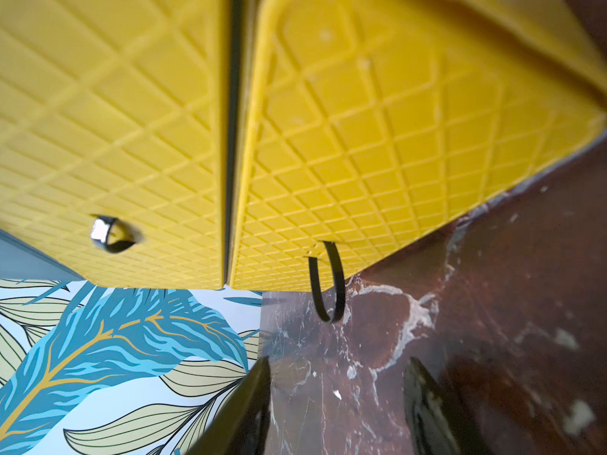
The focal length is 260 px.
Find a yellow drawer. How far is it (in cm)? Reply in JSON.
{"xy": [415, 103], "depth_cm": 4.6}
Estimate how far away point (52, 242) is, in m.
0.098
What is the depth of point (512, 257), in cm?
7.4
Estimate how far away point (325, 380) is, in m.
0.193
